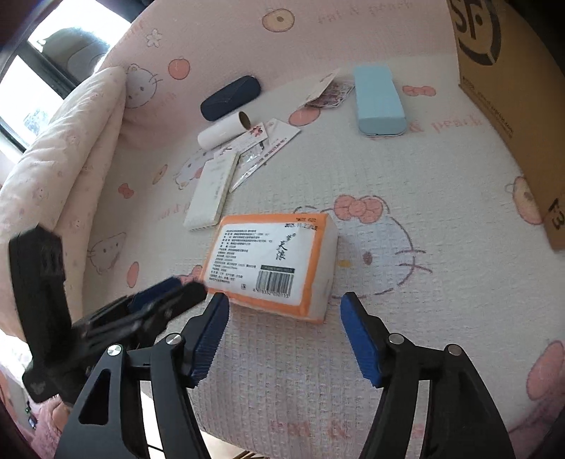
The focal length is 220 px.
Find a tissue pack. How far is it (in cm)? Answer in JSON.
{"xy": [272, 261], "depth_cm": 15.9}
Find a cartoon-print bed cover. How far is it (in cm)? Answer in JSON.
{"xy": [406, 318], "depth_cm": 14.1}
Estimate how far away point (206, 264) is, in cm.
19.1
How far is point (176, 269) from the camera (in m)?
0.287
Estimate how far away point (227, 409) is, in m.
0.165
